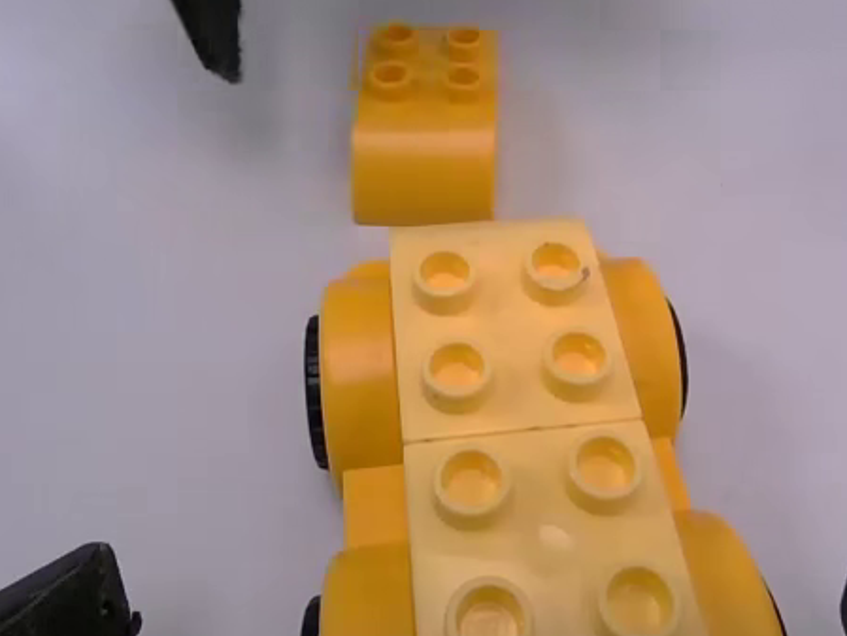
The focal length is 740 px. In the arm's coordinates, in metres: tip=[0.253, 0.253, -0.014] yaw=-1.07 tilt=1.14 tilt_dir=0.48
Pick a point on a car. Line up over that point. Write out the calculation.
Car: at (527, 493)
Spot straight below the gripper: (486, 582)
Offset right in the image ≈ 0.004 m
Offset up in the image ≈ 0.007 m
Image right, in the arm's axes = (cos(yaw), sin(yaw)) = (cos(-1.07), sin(-1.07)) = (0.480, -0.877)
Image up, in the arm's axes = (-sin(yaw), cos(yaw)) = (0.877, 0.480)
Move = offset right * image right + offset up * image up = 0.004 * (0.480, -0.877) + 0.007 * (0.877, 0.480) = (0.008, 0.000) m
Target = tip + move = (0.253, 0.253) + (0.008, 0.000) = (0.261, 0.253) m
Distance to move = sqrt(0.008^2 + 0.000^2) = 0.008 m
Lined up to begin with (within 0.02 m)? 0.008 < 0.02, so yes
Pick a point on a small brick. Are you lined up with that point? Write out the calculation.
Small brick: at (425, 133)
Spot straight below the gripper: (486, 582)
Offset right in the image ≈ -0.013 m
Offset up in the image ≈ 0.097 m
Image right, in the arm's axes = (cos(yaw), sin(yaw)) = (cos(-1.07), sin(-1.07)) = (0.480, -0.877)
Image up, in the arm's axes = (-sin(yaw), cos(yaw)) = (0.877, 0.480)
Move = offset right * image right + offset up * image up = -0.013 * (0.480, -0.877) + 0.097 * (0.877, 0.480) = (0.079, 0.058) m
Target = tip + move = (0.253, 0.253) + (0.079, 0.058) = (0.332, 0.311) m
Distance to move = sqrt(0.079^2 + 0.058^2) = 0.098 m
Lined up (within 0.02 m)? 0.098 >= 0.02, so no
